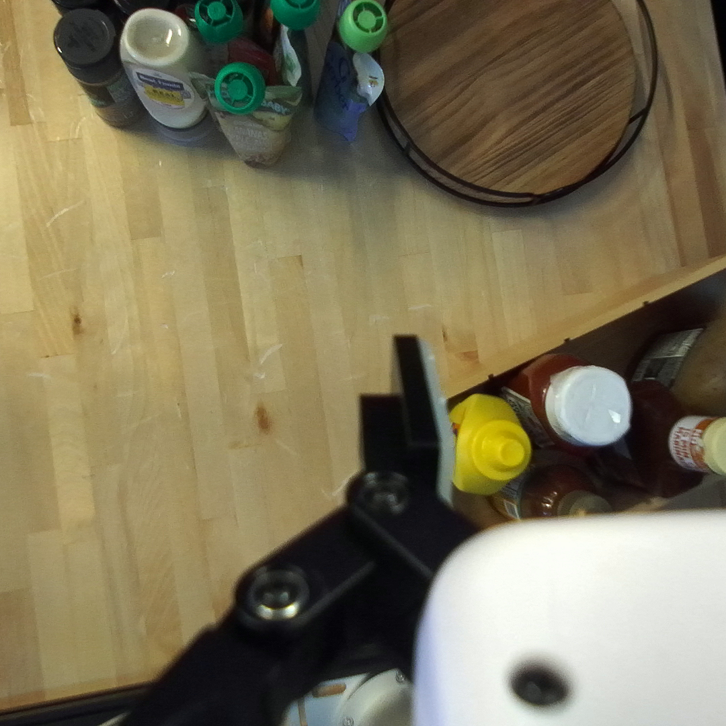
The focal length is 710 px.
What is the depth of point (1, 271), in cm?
58.4
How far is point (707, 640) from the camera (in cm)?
7.2
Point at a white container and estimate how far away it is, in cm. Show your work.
Position in the image: (160, 44)
Edge pixels: (126, 69), (202, 67)
Apparent size = sqrt((202 - 126)^2 + (69 - 67)^2) = 76 px
Physical size: about 5.1 cm
Depth = focal length * physical size / apparent size = 710 * 5.1 / 76 = 47.6 cm
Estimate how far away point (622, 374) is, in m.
0.609
